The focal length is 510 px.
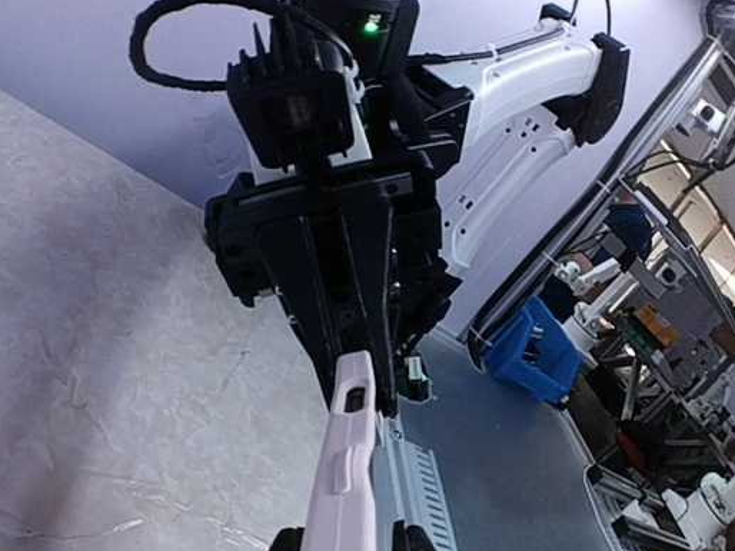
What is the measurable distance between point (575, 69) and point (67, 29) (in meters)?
0.643

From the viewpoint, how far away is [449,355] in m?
0.764

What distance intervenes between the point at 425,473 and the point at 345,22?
40.7 cm

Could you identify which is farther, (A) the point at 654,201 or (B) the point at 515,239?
(B) the point at 515,239

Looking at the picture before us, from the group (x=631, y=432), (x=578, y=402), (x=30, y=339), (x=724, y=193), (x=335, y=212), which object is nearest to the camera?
(x=335, y=212)

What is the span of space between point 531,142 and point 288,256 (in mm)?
389

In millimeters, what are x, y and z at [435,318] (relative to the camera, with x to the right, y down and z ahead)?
(74, 46, 545)

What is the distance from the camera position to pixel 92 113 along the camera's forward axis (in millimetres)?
621

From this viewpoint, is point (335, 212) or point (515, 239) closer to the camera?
point (335, 212)

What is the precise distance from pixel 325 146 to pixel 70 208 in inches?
15.24

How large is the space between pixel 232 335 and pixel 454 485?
0.268m

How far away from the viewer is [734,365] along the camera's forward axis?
9.612 ft

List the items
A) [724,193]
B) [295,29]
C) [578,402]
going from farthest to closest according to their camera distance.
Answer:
[724,193]
[578,402]
[295,29]

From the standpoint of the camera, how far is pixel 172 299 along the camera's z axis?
0.442 m

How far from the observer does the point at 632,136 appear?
0.720 metres

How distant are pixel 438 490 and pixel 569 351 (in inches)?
20.23

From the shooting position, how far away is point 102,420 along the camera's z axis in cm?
28.7

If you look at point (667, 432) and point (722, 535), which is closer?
point (722, 535)

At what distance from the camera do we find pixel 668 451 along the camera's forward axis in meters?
2.766

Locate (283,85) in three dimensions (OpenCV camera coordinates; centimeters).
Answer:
(-2.4, -5.5, 13.7)

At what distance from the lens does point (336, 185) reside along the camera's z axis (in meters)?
0.208

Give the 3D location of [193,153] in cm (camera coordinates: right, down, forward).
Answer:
(-24.2, -17.2, 66.7)

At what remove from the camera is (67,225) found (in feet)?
1.366
